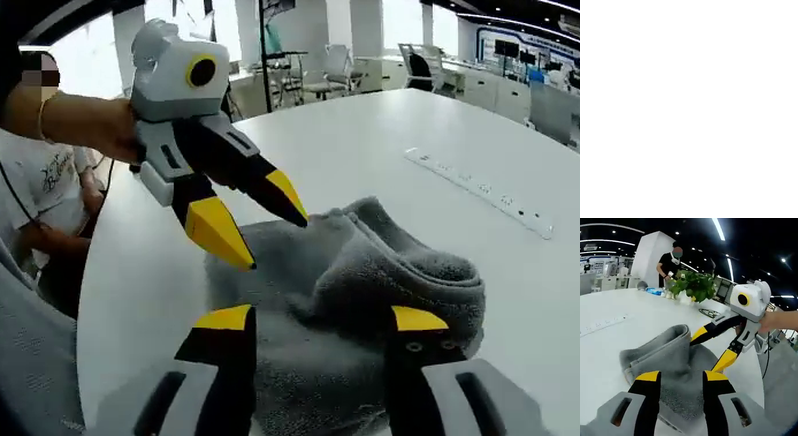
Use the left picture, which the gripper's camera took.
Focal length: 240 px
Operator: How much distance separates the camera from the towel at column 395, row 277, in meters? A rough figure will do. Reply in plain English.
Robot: From where the picture was taken, the towel at column 395, row 277 is about 0.13 m away.
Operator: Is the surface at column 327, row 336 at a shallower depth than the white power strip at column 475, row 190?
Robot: Yes
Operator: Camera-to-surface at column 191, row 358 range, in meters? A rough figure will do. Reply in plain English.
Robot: The depth of the surface at column 191, row 358 is 0.07 m.
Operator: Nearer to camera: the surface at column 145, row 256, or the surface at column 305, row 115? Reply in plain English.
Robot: Of the surface at column 145, row 256 and the surface at column 305, row 115, the camera is closer to the surface at column 145, row 256.
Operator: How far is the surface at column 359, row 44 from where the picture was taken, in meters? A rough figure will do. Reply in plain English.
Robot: The depth of the surface at column 359, row 44 is 3.70 m.
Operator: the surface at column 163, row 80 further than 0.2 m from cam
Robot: No
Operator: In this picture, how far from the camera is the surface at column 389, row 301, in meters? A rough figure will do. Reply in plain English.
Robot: In camera coordinates, the surface at column 389, row 301 has a depth of 0.13 m.
